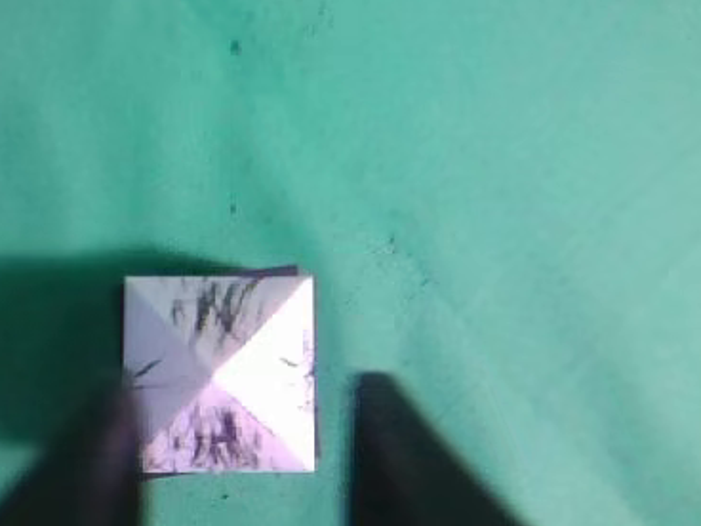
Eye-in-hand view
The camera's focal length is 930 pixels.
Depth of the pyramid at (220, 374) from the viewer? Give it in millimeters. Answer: 292 mm
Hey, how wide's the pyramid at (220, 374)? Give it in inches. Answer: 2.3 in
